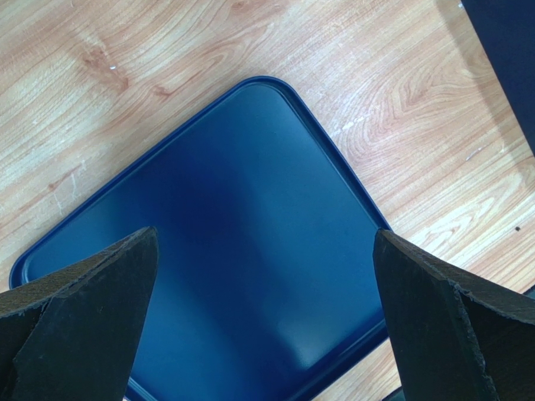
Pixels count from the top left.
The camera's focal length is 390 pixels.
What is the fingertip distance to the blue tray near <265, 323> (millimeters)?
roughly 114 mm

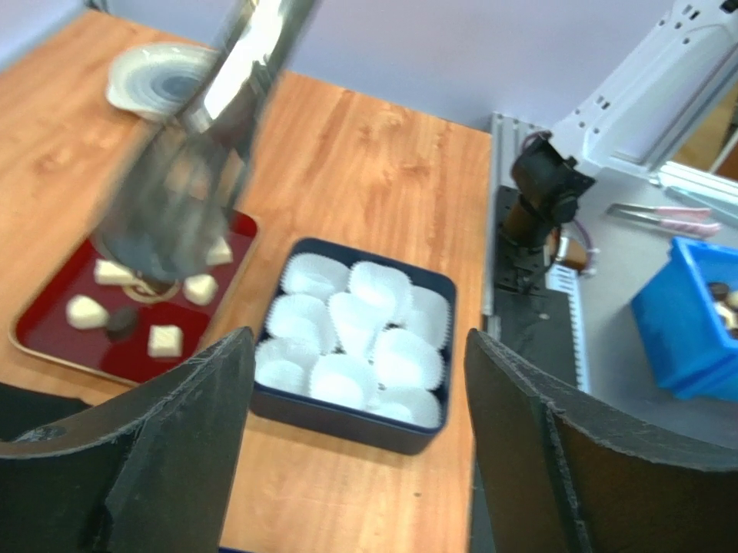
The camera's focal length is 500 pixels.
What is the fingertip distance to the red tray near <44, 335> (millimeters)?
roughly 429 mm

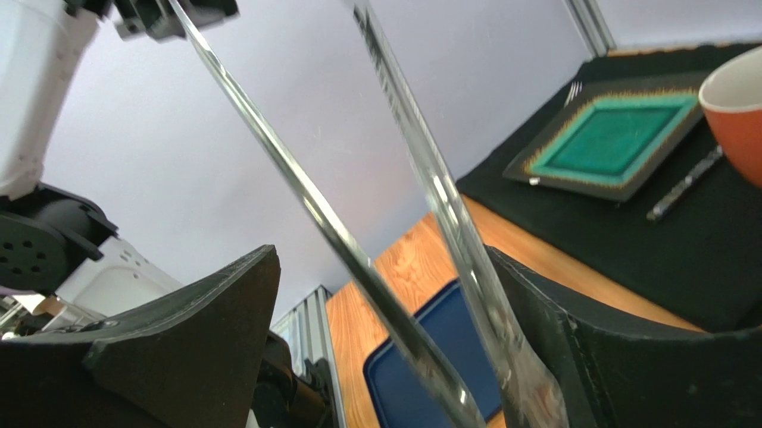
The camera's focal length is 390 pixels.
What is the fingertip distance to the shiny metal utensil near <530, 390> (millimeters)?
roughly 71 mm

